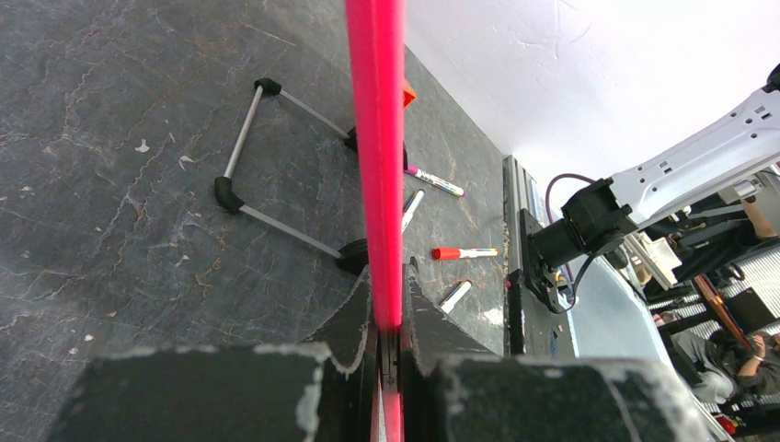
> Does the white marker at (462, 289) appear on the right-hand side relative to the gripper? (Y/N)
Y
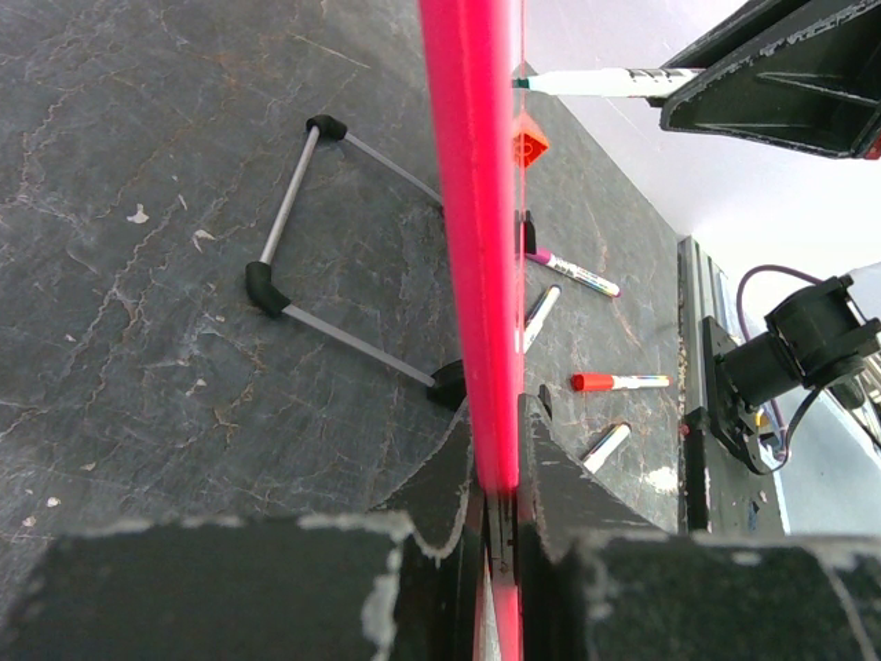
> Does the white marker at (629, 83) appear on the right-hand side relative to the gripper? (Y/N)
Y
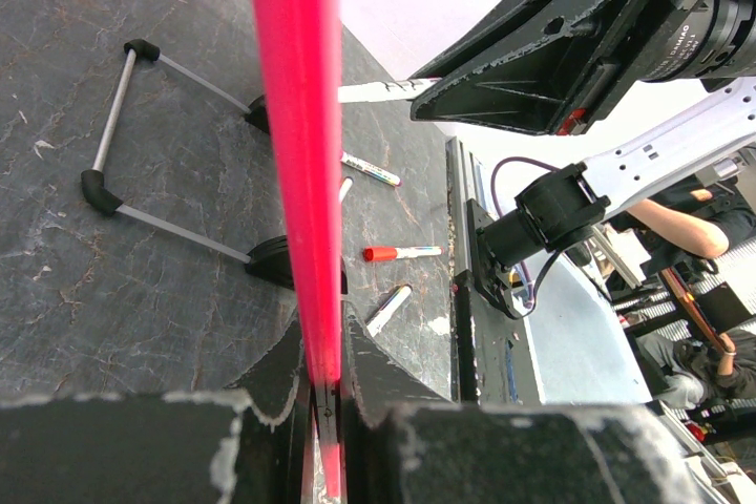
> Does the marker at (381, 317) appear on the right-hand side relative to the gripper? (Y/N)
Y
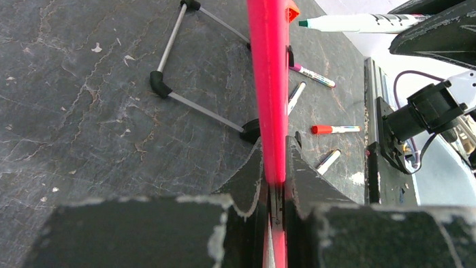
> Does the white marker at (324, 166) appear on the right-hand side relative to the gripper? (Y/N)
Y
